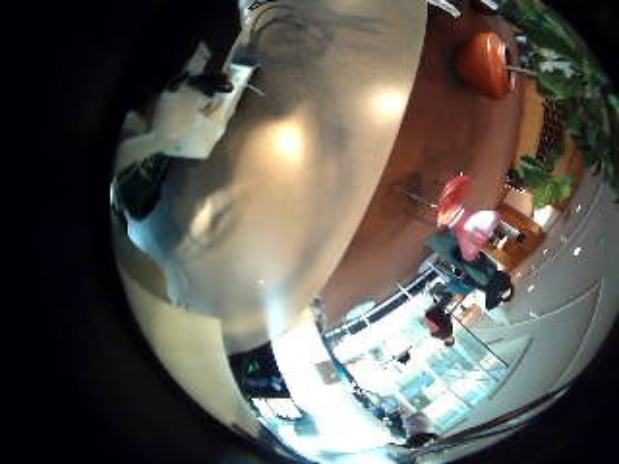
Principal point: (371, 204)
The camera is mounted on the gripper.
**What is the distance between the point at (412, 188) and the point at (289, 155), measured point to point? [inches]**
It comes to 53.8 inches.

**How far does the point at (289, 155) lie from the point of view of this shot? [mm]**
Close to 61 millimeters.

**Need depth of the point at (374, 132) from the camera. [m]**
Approximately 0.078 meters.

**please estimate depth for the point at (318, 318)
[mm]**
Around 271 millimeters.

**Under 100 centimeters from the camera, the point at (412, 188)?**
No

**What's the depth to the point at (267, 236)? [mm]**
Roughly 73 millimeters from the viewpoint.

